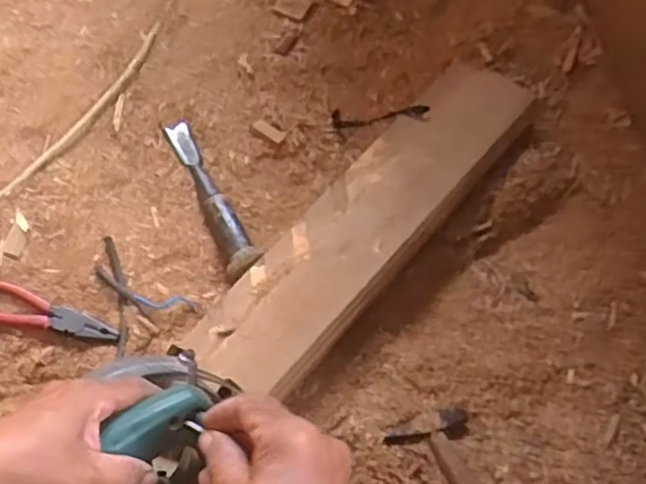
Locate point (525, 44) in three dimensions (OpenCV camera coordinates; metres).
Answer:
(0.237, -0.239, 0.940)

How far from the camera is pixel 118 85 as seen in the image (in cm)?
88.7

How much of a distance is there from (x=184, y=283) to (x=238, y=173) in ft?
0.529

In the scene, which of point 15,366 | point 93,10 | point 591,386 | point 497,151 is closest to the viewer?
point 15,366

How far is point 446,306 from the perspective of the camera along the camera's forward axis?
0.806 m

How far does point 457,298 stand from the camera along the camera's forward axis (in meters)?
0.807

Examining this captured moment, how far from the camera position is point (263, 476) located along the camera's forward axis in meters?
0.354

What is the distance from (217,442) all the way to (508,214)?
527 mm

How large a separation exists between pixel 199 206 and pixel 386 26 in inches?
14.77

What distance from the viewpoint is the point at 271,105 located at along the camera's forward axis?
35.52 inches

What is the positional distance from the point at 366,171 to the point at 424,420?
28.3 cm

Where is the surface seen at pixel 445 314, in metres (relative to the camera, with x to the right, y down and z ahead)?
(0.131, 0.084, 0.802)

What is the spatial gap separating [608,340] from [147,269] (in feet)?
1.625

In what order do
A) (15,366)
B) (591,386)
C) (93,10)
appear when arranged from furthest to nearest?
(93,10), (591,386), (15,366)

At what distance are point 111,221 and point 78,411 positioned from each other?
1.344 ft

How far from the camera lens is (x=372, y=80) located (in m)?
0.950

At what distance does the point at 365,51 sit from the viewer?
0.968 meters

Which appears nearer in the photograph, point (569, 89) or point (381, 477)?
point (381, 477)

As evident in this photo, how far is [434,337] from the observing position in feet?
2.605

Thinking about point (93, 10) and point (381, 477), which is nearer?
point (381, 477)

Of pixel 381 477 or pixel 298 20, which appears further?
pixel 298 20

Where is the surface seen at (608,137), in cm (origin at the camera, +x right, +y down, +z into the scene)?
(30.7, -11.2, 86.4)

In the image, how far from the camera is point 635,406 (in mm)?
738
